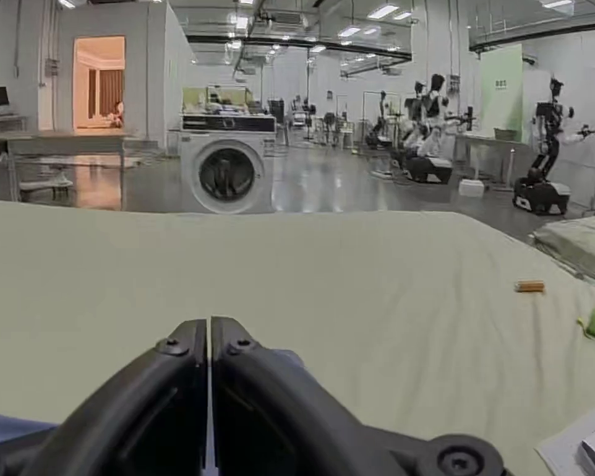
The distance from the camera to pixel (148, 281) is 2 ft.
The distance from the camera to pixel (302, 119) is 27 ft.
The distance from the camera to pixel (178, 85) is 23 ft.
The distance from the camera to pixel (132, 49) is 18 ft.
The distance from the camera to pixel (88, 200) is 10 ft.
